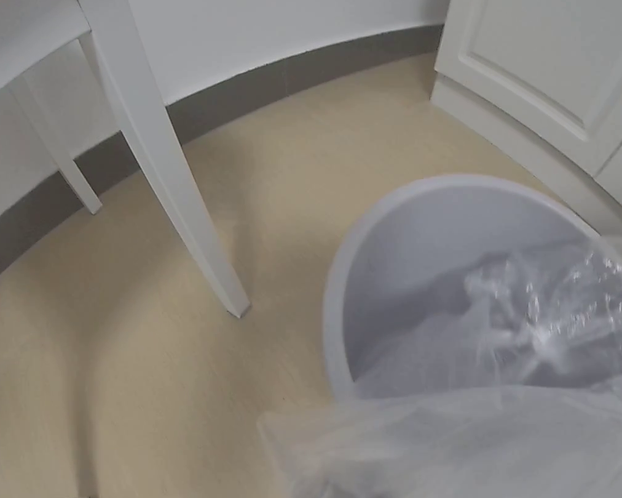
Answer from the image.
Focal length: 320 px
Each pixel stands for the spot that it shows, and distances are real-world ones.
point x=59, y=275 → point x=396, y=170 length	0.619 metres.
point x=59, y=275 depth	0.473 metres.
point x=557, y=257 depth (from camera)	0.183 metres.
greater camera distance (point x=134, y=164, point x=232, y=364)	Point x=134, y=164.
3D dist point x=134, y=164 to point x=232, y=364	0.447 metres.
